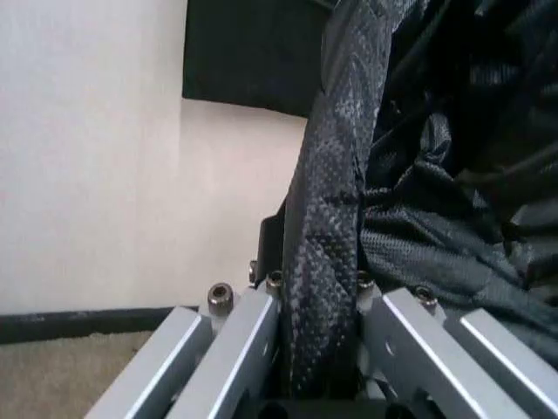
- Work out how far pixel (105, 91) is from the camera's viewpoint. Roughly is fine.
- It's roughly 35 cm from the lens.
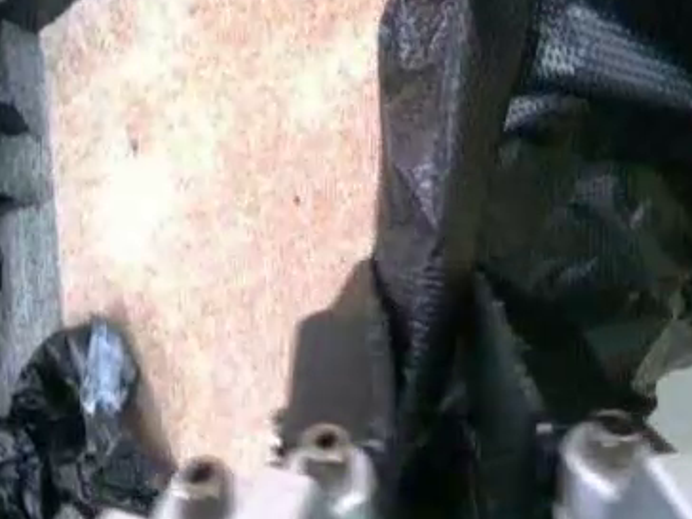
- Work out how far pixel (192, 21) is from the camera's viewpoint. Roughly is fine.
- It's roughly 57 cm from the lens.
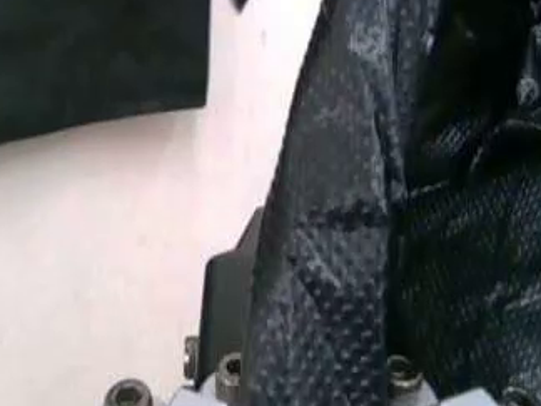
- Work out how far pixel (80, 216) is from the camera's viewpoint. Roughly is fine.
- It's roughly 50 cm from the lens.
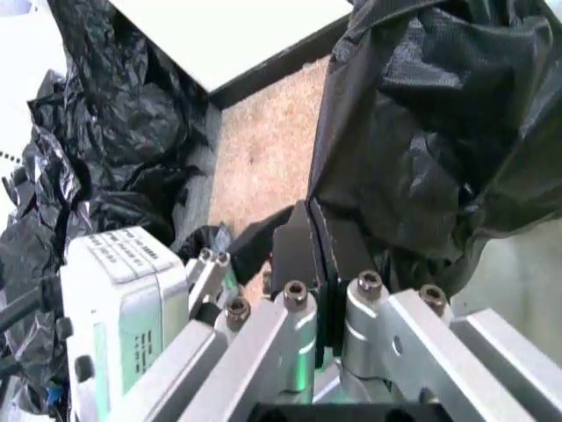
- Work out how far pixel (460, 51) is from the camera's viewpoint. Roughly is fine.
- It's roughly 12 cm from the lens.
